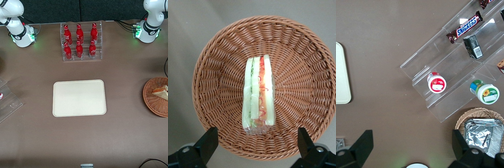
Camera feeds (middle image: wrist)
Relative to where the jaws point in the wrist view, the sandwich at (258,96) is 2.5 centimetres up.
Along the tool axis, the sandwich at (258,96) sits beyond the tool tip by 6.4 centimetres.
